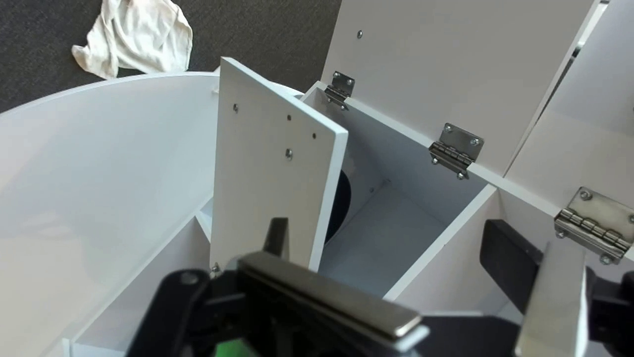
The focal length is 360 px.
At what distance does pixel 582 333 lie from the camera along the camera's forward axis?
0.08 metres

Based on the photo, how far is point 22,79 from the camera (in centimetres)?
102.2

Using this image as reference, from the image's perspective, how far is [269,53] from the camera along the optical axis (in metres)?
1.43

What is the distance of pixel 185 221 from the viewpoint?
1.687 ft

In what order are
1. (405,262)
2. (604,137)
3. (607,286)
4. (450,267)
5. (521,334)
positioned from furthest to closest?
(405,262) > (450,267) > (604,137) > (607,286) > (521,334)

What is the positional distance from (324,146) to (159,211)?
42.0cm

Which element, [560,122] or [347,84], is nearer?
[560,122]

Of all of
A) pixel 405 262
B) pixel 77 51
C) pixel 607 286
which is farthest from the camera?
pixel 77 51

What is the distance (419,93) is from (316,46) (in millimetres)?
1238

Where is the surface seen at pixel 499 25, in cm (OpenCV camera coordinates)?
(15.9, -13.6, 31.8)

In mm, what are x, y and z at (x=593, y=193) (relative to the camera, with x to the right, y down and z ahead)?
(205, 10, 271)

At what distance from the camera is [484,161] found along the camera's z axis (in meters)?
0.34

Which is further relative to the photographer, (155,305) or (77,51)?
(77,51)

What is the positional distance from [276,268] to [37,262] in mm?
523

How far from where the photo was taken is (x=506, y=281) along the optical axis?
0.14 metres

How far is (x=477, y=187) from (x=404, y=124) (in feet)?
0.36

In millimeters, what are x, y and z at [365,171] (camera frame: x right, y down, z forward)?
(85, -15, 646)

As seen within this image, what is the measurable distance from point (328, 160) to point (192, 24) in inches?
47.30

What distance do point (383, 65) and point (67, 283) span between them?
523 millimetres

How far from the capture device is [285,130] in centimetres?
24.5

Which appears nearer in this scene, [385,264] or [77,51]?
[385,264]

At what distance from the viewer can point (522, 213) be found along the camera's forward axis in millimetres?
313

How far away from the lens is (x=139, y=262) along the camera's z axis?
1.828 ft
